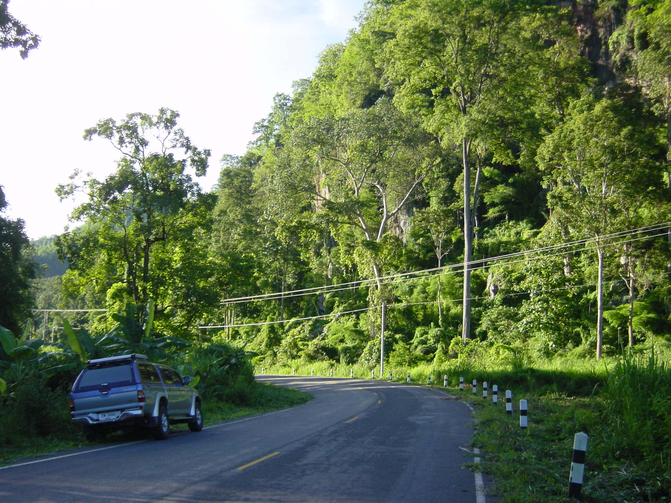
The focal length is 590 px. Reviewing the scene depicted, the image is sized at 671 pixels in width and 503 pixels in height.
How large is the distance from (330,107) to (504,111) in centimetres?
3551

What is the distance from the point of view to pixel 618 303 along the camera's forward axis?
37.1m

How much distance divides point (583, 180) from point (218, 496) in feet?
96.3

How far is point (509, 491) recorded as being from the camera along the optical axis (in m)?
7.39

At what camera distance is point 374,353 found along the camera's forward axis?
46938mm

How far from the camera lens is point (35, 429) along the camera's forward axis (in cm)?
1237

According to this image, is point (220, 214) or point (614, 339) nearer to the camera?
point (614, 339)

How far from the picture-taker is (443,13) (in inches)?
1404

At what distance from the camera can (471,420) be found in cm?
1587

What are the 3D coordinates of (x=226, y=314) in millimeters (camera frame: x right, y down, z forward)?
(-11727, 6789, 63688)

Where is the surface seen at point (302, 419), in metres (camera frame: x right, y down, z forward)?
(-0.91, 4.58, 16.16)

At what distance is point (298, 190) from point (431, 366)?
52.2 feet

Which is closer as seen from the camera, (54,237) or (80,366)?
(80,366)

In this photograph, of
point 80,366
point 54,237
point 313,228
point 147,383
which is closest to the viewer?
point 147,383

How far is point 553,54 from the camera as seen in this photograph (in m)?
43.8

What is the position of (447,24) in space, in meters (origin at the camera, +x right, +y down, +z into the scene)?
(6.89, -14.03, 36.53)

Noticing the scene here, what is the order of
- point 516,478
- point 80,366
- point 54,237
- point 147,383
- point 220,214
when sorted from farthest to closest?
point 220,214, point 54,237, point 80,366, point 147,383, point 516,478

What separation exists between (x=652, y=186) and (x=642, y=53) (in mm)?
7056

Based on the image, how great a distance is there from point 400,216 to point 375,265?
496 inches

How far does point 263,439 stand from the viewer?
11609 millimetres

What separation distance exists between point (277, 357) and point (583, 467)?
52751 millimetres

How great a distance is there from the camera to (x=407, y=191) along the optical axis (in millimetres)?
47719

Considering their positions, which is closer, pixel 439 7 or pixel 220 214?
pixel 439 7
